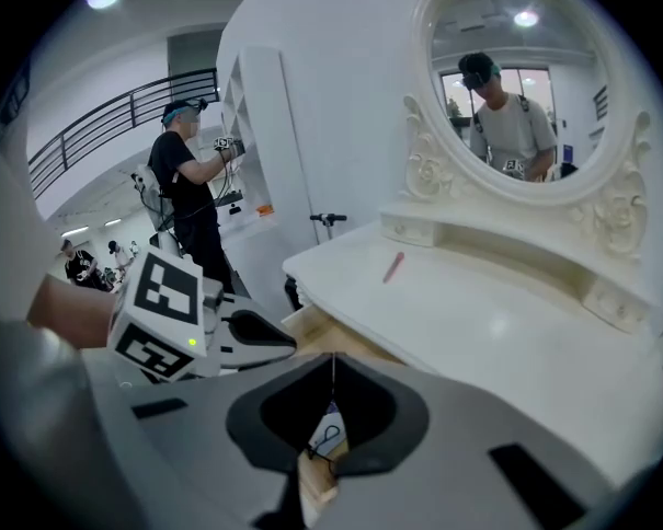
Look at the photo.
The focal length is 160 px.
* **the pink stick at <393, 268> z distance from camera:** 0.352 m
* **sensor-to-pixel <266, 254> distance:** 1.027 m
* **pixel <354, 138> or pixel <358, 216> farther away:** Pixel <358, 216>
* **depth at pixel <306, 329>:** 0.403 m
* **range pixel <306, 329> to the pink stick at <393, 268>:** 0.260 m
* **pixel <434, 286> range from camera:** 0.281 m
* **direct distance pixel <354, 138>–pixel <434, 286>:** 0.655 m
